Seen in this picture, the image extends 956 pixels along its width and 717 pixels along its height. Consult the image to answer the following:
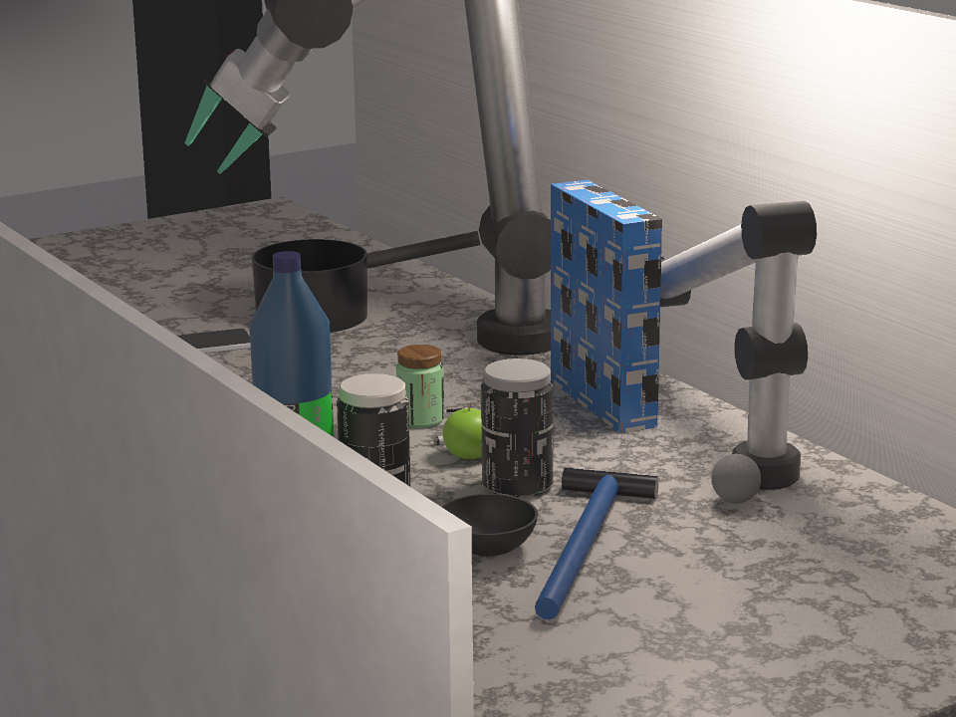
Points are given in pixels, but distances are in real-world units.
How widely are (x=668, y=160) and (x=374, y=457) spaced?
83.9 cm

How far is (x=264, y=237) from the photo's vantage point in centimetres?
331.3

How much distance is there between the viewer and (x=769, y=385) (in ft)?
7.414

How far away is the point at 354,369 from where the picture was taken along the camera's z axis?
269.0cm

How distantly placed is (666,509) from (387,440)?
0.329 meters

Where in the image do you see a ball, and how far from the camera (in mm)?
(736, 478), 2221 mm

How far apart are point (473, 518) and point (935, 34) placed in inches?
31.75

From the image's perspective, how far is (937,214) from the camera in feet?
7.855

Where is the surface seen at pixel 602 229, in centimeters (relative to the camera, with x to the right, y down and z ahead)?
(15.4, -15.9, 241.9)

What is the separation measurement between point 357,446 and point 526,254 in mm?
586

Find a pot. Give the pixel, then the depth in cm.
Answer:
(349,280), 283.2 cm

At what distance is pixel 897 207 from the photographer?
2451 millimetres

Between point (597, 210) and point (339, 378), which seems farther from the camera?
point (339, 378)

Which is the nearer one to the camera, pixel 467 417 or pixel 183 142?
pixel 467 417

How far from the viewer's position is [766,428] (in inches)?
89.68

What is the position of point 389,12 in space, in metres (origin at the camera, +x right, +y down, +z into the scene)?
(-0.155, -0.607, 3.431)

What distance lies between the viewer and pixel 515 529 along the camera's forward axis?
7.107 ft

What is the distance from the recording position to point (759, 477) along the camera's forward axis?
2.236 meters

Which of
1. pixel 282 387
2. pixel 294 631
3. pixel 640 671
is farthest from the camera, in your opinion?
pixel 282 387
